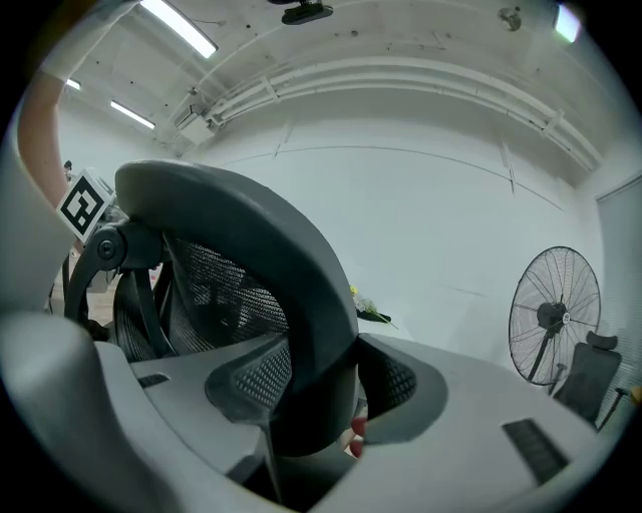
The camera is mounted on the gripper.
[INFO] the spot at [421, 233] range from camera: 40.5 inches
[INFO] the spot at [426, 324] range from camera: 36.6 inches
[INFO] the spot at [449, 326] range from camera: 34.1 inches
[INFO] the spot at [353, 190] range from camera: 49.6 inches
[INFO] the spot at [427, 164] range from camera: 42.3 inches
